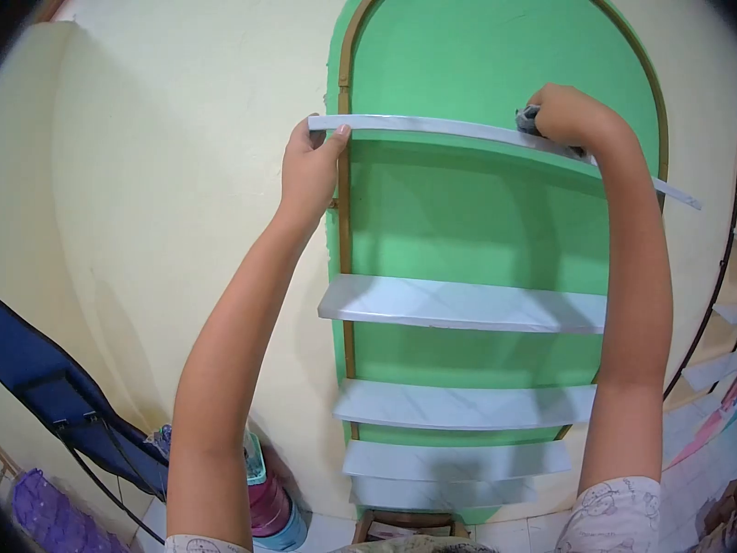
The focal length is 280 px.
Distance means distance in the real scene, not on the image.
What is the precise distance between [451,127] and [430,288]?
0.230 metres

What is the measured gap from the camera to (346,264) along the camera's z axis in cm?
45.7

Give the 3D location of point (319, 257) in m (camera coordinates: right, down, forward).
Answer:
(-0.096, -0.036, 0.547)

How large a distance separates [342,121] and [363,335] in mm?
392

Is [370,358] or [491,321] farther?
[370,358]

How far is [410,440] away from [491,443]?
209 mm

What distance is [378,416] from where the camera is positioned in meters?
0.456

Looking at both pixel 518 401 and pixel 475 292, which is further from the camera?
pixel 518 401

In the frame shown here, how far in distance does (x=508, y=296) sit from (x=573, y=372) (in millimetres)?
323

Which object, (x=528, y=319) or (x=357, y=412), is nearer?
(x=528, y=319)

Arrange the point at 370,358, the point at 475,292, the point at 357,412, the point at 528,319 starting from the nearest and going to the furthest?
the point at 528,319
the point at 475,292
the point at 357,412
the point at 370,358

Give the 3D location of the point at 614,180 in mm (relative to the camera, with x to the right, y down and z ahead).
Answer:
(177, -72, 138)

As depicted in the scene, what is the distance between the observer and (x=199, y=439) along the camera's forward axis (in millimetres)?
179

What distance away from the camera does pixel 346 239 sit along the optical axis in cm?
43.4

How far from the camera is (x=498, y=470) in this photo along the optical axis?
568 mm

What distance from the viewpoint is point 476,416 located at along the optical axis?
450 mm

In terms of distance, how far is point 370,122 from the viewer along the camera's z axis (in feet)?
0.889

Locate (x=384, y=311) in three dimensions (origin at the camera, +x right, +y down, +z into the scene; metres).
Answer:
(0.020, 0.045, 0.362)

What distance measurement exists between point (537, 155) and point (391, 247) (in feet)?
0.918

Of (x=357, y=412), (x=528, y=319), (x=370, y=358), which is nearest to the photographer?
(x=528, y=319)

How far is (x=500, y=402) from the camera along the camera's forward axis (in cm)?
47.1

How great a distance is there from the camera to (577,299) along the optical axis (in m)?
0.375

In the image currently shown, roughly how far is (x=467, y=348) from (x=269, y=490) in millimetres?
719
